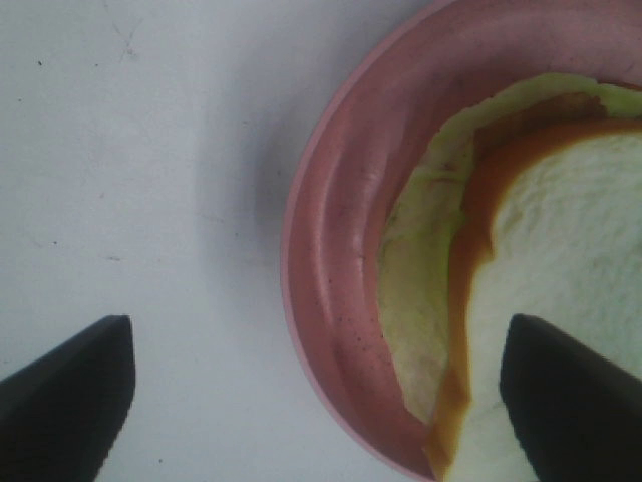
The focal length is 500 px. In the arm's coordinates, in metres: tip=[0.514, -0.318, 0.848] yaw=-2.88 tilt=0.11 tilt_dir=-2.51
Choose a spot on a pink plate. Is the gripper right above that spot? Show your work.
Pink plate: pixel (331, 252)
Spot straight below the gripper: (296, 234)
Offset right in the picture ≈ 0.016 m
Offset up in the picture ≈ -0.011 m
Picture right, in the arm's axes = (cos(yaw), sin(yaw)) = (cos(-2.88), sin(-2.88)) = (-0.966, -0.259)
Picture up, in the arm's axes = (-sin(yaw), cos(yaw)) = (0.259, -0.966)
Move = offset right * picture right + offset up * picture up = 0.016 * (-0.966, -0.259) + (-0.011) * (0.259, -0.966) = (-0.018, 0.006) m
Goal = tip + move = (0.514, -0.318) + (-0.018, 0.006) = (0.496, -0.312) m
Length of the move = sqrt((-0.018)^2 + 0.006^2) = 0.019 m
Lined up (within 0.02 m)? 0.019 < 0.02, so yes
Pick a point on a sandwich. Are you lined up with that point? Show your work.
Sandwich: pixel (562, 231)
Spot straight below the gripper: (296, 234)
Offset right in the picture ≈ 0.087 m
Offset up in the picture ≈ 0.012 m
Picture right, in the arm's axes = (cos(yaw), sin(yaw)) = (cos(-2.88), sin(-2.88)) = (-0.966, -0.259)
Picture up, in the arm's axes = (-sin(yaw), cos(yaw)) = (0.259, -0.966)
Move = offset right * picture right + offset up * picture up = 0.087 * (-0.966, -0.259) + 0.012 * (0.259, -0.966) = (-0.081, -0.034) m
Goal = tip + move = (0.514, -0.318) + (-0.081, -0.034) = (0.433, -0.352) m
Length of the move = sqrt((-0.081)^2 + (-0.034)^2) = 0.088 m
Lined up (within 0.02 m)? 0.088 >= 0.02, so no
